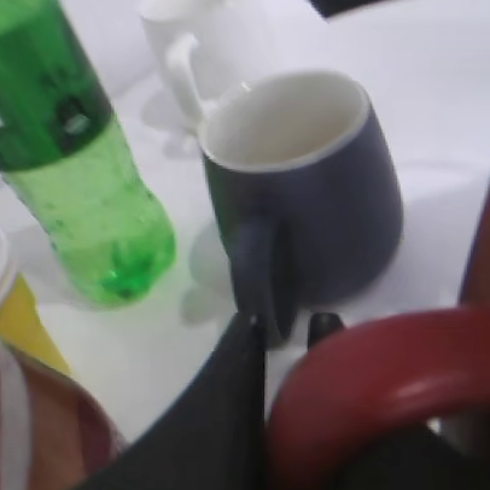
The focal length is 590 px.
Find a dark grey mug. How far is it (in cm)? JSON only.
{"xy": [302, 179], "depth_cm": 23.4}
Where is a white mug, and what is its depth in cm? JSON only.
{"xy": [208, 29], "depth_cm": 38.6}
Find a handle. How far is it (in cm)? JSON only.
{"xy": [380, 378], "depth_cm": 6.7}
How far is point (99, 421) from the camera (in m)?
0.178
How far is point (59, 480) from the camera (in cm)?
15.8
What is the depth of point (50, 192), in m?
0.271
